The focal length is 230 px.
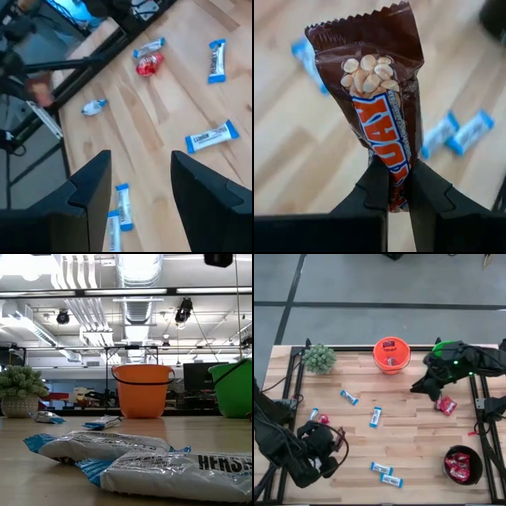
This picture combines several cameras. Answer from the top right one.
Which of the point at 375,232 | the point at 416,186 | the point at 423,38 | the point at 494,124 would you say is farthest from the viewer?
the point at 423,38

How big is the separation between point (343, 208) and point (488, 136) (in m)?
0.387

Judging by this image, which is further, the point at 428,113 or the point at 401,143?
the point at 428,113

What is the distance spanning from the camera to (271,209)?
0.296 meters

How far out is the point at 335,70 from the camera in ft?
0.250

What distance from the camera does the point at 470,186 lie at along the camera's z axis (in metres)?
0.358

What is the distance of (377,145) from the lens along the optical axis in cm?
8.4

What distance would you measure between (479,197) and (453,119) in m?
0.130

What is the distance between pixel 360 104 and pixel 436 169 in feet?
0.996

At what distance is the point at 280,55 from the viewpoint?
367mm

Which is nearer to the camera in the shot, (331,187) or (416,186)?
(416,186)

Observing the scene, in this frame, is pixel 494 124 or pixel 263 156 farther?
pixel 494 124

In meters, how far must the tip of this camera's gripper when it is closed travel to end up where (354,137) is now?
0.243

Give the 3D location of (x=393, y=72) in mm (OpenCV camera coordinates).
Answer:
(5, -18, 78)

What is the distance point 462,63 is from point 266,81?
1.137ft

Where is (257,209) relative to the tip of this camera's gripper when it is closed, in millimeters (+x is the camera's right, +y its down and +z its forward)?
(-170, 90, 184)

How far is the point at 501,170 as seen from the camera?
37.6 centimetres

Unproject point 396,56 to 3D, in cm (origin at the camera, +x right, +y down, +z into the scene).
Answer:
(0.6, -2.4, 7.8)

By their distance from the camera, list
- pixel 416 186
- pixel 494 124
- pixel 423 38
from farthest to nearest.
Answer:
pixel 423 38, pixel 494 124, pixel 416 186

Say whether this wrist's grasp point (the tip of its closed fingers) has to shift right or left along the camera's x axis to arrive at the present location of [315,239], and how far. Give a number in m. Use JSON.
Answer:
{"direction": "left", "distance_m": 0.019}

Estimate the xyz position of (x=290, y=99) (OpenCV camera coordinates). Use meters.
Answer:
(-0.137, -0.040, 0.347)

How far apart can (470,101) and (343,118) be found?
22.9 centimetres

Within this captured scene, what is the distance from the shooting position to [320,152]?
1.087 ft

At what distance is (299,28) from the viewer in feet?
1.278

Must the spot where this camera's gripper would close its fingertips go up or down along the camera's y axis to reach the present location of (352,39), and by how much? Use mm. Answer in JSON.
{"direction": "up", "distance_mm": 49}

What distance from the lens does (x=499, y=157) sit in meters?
0.384
